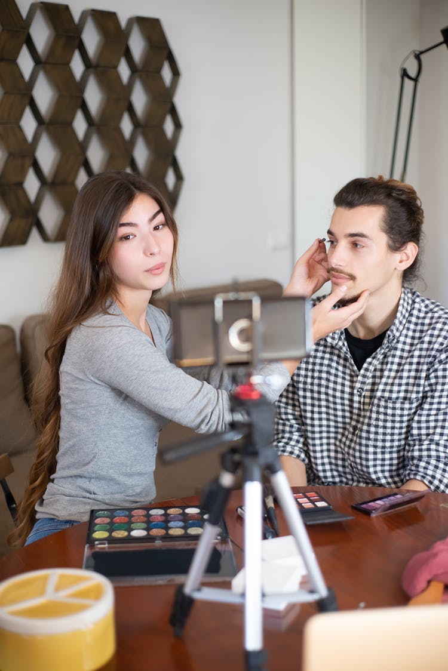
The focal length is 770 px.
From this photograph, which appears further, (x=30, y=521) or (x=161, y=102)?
(x=161, y=102)

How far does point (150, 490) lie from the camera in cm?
154

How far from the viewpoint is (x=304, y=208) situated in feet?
12.0

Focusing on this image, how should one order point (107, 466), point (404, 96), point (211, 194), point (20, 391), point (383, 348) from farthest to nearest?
point (404, 96) > point (211, 194) > point (20, 391) > point (383, 348) > point (107, 466)

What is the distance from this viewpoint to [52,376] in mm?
1604

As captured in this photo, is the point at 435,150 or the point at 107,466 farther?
the point at 435,150

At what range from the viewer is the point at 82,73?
9.46ft

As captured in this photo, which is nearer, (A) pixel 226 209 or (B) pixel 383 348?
(B) pixel 383 348

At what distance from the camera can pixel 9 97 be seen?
8.67 ft

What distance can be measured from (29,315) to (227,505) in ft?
5.62

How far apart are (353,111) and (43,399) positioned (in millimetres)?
2611

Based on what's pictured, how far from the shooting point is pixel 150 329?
1.70 m

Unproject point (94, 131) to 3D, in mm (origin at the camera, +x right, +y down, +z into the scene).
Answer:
(-492, -775, 2902)

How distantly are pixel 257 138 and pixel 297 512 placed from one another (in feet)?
9.40

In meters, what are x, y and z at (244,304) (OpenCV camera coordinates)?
(0.02, -0.03, 0.80)

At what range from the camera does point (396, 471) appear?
171 centimetres

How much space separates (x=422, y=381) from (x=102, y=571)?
898 millimetres

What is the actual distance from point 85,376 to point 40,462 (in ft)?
0.88

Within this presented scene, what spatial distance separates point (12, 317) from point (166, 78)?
1182 mm

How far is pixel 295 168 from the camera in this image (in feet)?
11.9

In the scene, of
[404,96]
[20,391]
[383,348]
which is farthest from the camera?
[404,96]

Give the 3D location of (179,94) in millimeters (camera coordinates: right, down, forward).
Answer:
(-187, -1015, 3219)

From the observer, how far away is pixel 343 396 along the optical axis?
1818 millimetres
